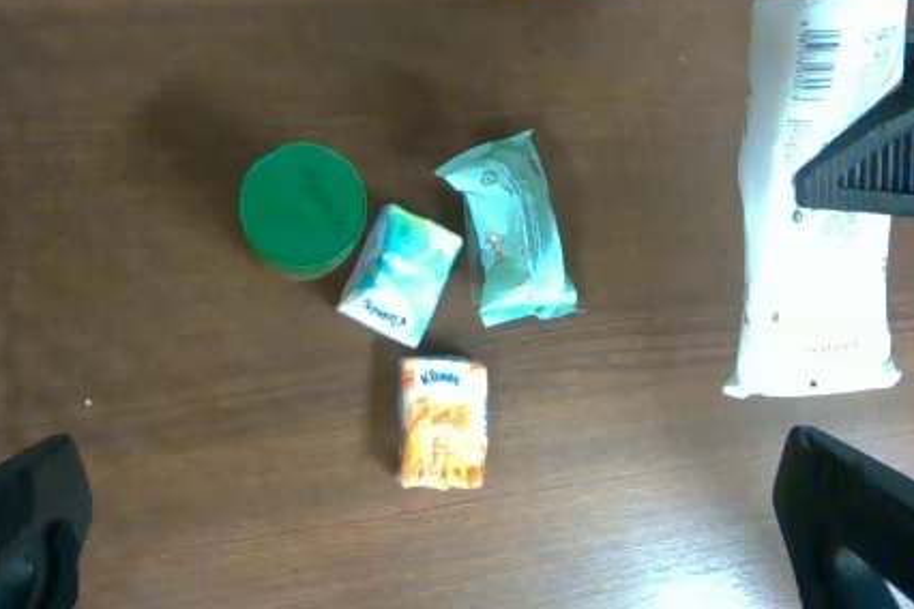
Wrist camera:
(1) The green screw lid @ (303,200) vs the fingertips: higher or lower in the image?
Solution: Higher.
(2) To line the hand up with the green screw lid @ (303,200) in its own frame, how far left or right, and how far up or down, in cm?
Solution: Left: 7.0 centimetres, down: 7.6 centimetres.
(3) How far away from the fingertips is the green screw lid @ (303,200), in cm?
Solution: 27.9 centimetres.
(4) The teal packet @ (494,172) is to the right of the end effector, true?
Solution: Yes.
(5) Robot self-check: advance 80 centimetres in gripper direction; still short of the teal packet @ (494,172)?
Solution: No.
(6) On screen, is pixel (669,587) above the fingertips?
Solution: No.
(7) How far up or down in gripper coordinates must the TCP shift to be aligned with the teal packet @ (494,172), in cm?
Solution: Down: 8.6 centimetres.
